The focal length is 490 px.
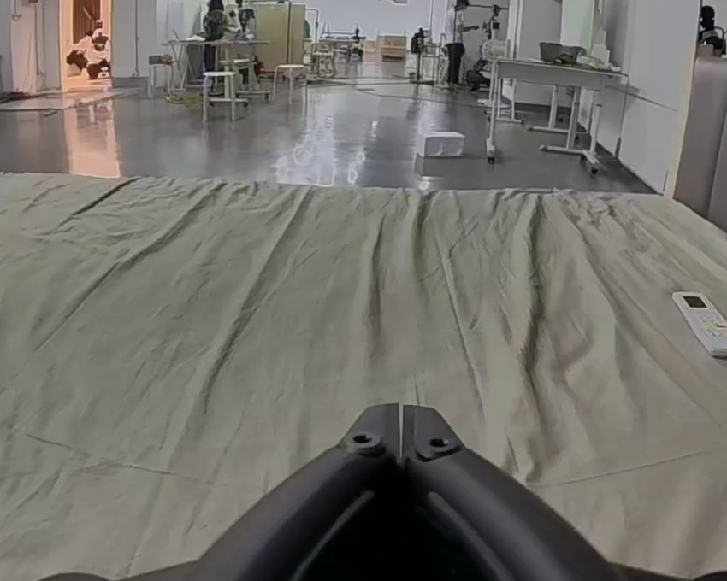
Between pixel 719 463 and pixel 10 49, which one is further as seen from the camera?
pixel 10 49

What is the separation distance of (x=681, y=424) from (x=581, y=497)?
146 millimetres

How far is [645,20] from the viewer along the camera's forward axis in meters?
2.529

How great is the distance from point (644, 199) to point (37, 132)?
5.157 m

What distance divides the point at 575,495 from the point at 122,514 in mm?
343

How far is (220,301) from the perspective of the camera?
59.6 centimetres

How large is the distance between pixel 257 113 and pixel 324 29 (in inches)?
105.05

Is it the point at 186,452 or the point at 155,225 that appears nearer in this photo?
the point at 186,452

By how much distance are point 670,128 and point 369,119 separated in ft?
9.558

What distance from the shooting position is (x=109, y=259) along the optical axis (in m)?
0.674

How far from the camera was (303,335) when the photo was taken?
54.2 centimetres

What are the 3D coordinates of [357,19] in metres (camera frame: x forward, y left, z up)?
(6.380, 0.137, 3.968)

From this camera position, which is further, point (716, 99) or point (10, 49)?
point (10, 49)

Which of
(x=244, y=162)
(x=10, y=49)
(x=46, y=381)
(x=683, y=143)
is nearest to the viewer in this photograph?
(x=46, y=381)

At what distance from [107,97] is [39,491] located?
6735 mm

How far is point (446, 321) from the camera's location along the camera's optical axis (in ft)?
1.864

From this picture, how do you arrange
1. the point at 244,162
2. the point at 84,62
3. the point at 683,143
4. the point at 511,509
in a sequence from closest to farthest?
the point at 511,509
the point at 683,143
the point at 244,162
the point at 84,62

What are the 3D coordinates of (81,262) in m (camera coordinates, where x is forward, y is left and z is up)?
(0.657, 0.424, 0.026)

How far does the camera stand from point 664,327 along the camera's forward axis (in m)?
0.536

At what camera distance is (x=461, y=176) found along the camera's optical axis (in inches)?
113.62

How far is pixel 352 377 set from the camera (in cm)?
48.1

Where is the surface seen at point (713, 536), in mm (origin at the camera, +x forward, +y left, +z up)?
(284, -260, -206)

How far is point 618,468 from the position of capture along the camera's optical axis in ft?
1.191
